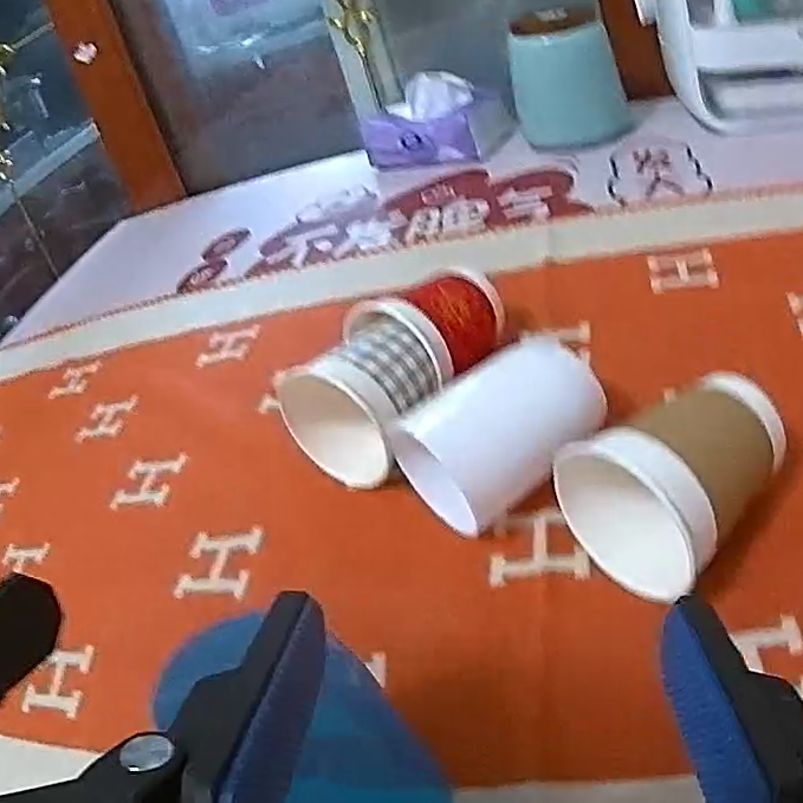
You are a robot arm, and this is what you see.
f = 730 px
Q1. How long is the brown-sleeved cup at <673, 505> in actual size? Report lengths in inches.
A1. ~4 inches.

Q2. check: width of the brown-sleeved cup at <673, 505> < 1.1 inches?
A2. No.

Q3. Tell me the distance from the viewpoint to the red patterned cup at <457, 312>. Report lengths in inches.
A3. ~16 inches.

